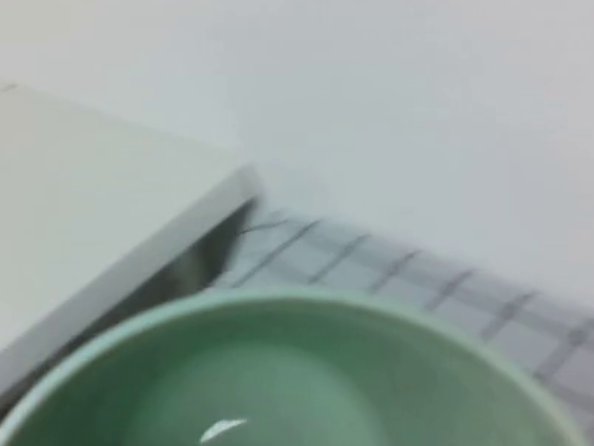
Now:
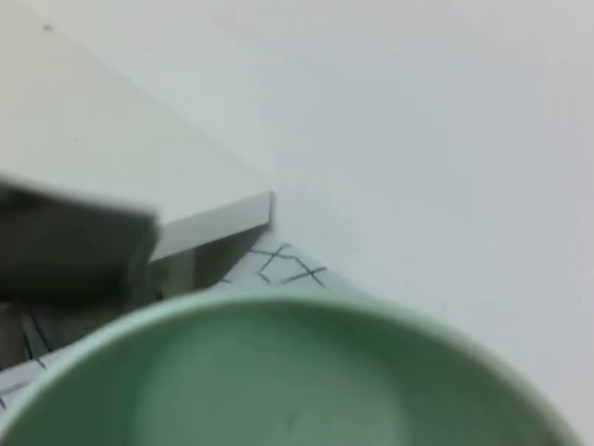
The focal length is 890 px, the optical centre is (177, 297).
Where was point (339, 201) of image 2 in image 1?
[154, 218]
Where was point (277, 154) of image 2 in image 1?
[90, 193]
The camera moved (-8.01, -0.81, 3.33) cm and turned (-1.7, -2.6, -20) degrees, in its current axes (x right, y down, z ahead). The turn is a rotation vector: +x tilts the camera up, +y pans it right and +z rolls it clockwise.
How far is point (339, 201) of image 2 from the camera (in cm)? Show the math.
Match in image 1: (154, 218)
Lens distortion: small
With the camera's turn undone = (154, 218) rotated by (1.7, 2.6, 20) degrees = (227, 196)
Disparity in x = 227 - 339 = -112 px
Pixels from centre = 227 - 177 = 50 px
Depth = (focal length × move right - pixels from centre × move ahead) / disparity = (890 × (-8.01) - 50 × 3.33) / (-112) = (-7128.9 - 166.5) / (-112) = -7295.4 / (-112) = 65.1 cm
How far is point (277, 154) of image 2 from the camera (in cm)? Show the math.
Match in image 1: (90, 193)
Lens distortion: small
With the camera's turn undone = (90, 193) rotated by (1.7, 2.6, 20) degrees = (175, 150)
Disparity in x = 175 - 277 = -102 px
Pixels from centre = 175 - 177 = -2 px
Depth = (focal length × move right - pixels from centre × move ahead) / disparity = (890 × (-8.01) - (-2) × 3.33) / (-102) = (-7128.9 - (-6.66)) / (-102) = -7122.24 / (-102) = 69.8 cm
